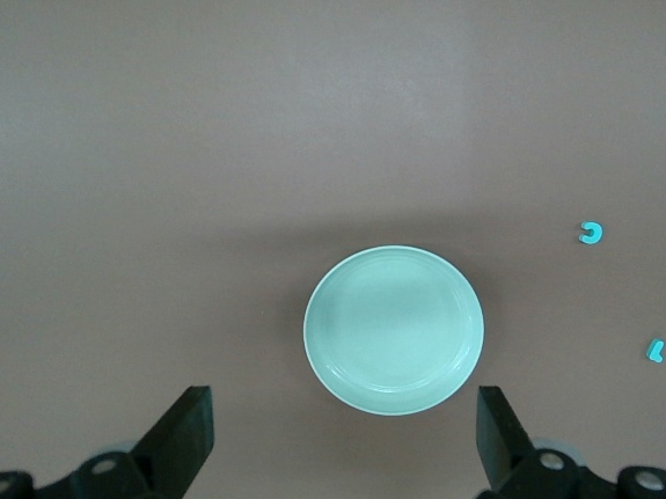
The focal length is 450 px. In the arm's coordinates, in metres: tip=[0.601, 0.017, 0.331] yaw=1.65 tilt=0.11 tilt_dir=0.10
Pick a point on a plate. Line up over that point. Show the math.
Plate: at (395, 320)
Going straight down, the gripper lands at: (364, 223)
Error right in the picture ~ 0.033 m
Error up in the picture ~ -0.111 m
Picture right, in the arm's axes = (cos(yaw), sin(yaw)) = (cos(1.65), sin(1.65)) = (-0.079, 0.997)
Picture up, in the arm's axes = (-sin(yaw), cos(yaw)) = (-0.997, -0.079)
Move = error right * picture right + error up * picture up = 0.033 * (-0.079, 0.997) + (-0.111) * (-0.997, -0.079) = (0.108, 0.042) m
Goal = tip + move = (0.601, 0.017) + (0.108, 0.042) = (0.709, 0.059) m
Distance to move = sqrt(0.108**2 + 0.042**2) = 0.116 m
Already lined up (within 0.02 m)? 0.116 >= 0.02, so no
